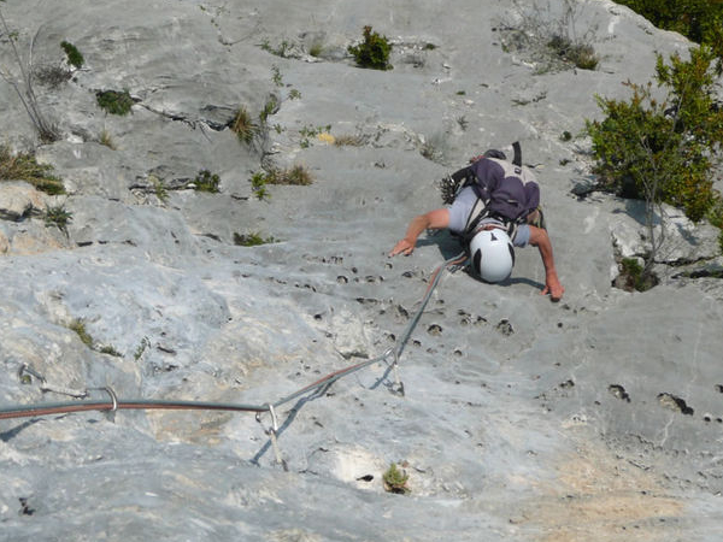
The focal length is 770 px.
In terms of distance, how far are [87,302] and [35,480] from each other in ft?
8.41

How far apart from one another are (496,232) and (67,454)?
19.1 feet

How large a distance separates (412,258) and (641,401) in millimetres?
3078

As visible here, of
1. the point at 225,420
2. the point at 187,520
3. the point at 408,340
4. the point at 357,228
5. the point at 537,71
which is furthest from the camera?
the point at 537,71

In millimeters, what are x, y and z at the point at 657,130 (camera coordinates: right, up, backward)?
(4352, 2061, -11432)

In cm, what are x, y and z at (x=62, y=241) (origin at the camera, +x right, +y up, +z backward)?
(-315, 31, -796)

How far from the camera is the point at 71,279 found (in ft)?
21.1

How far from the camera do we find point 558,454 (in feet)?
20.9

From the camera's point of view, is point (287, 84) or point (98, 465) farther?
point (287, 84)

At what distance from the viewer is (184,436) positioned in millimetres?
5356

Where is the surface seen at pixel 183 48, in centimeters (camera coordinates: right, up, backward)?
(-257, 321, -1098)

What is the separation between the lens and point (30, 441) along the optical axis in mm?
4299

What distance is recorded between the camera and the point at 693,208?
1131 cm

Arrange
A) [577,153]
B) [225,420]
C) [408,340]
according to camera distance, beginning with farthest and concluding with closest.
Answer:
[577,153] > [408,340] > [225,420]

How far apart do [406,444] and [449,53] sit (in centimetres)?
1166

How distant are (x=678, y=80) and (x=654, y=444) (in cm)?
704

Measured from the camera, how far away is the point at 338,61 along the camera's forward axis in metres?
15.3

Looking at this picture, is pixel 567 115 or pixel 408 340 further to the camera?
pixel 567 115

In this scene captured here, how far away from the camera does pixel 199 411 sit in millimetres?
5651

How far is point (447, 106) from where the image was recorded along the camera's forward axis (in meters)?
13.5

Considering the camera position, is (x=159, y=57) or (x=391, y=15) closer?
(x=159, y=57)

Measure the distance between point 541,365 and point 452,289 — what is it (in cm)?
135

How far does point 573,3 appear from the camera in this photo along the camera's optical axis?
1707 centimetres
